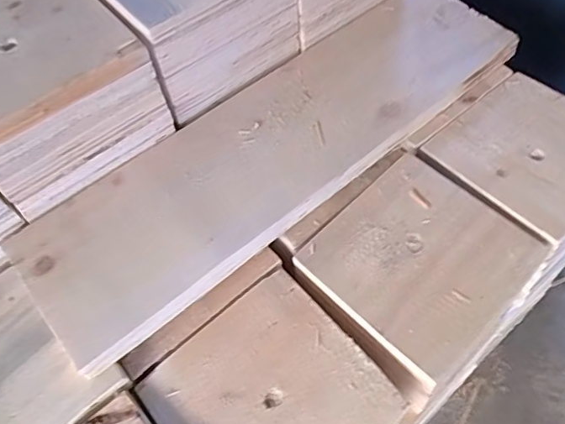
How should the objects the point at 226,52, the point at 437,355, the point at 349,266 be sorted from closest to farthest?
1. the point at 437,355
2. the point at 349,266
3. the point at 226,52

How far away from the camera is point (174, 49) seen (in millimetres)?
265

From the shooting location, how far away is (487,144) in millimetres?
294

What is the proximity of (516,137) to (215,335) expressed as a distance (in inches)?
7.84

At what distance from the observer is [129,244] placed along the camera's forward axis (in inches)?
10.34

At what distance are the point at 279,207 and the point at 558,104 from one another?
0.593 ft

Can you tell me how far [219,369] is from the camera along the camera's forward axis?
0.245 m

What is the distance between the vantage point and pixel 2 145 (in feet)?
0.777

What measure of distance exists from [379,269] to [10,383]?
0.182 metres

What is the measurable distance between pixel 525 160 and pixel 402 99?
0.249ft

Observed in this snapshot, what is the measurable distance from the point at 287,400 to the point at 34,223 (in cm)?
15.7

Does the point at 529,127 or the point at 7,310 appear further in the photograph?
the point at 529,127

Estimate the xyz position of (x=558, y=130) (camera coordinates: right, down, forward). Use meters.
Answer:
(0.158, -0.047, 0.293)

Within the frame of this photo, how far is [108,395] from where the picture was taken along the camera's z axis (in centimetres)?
24.0

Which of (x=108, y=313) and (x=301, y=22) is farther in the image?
(x=301, y=22)

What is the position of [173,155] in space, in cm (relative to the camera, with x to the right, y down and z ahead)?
(-6.0, -3.1, 29.1)

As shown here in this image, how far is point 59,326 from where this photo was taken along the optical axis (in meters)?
0.241

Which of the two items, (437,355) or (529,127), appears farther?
(529,127)

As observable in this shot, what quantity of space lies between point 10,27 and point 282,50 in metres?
0.147

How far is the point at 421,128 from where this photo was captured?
30.3 cm

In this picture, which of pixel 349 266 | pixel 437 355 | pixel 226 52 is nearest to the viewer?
pixel 437 355

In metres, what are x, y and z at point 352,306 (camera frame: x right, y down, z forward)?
(0.034, 0.045, 0.249)

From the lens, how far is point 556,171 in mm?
277
